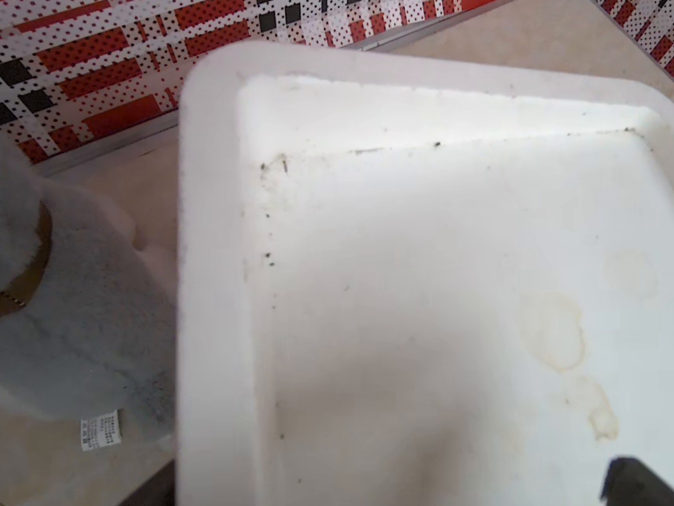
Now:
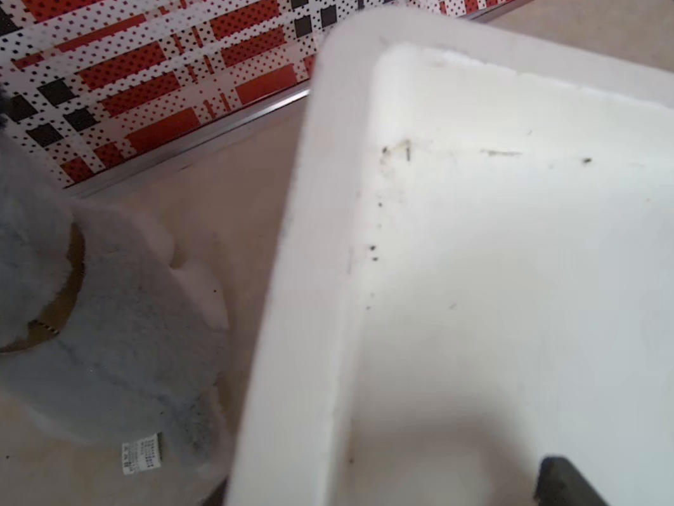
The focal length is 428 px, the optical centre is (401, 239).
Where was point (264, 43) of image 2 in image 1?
[228, 35]
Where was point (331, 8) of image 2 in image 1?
[296, 6]
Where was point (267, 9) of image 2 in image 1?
[232, 2]
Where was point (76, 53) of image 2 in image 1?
[36, 34]
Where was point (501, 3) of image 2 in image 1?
[457, 12]
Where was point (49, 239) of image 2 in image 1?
[21, 213]
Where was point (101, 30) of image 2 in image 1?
[64, 13]
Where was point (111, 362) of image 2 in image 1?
[77, 335]
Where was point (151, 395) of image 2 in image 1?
[116, 369]
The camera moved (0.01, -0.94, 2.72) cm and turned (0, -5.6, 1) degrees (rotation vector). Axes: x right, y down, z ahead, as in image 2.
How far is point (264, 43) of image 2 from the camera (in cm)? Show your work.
Match in image 1: (228, 35)
Lens distortion: small, but non-square pixels can throw off triangulation
Depth ≈ 44.6 cm
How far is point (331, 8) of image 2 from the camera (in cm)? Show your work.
Match in image 1: (296, 6)
Lens distortion: small, but non-square pixels can throw off triangulation
Depth ≈ 46.2 cm
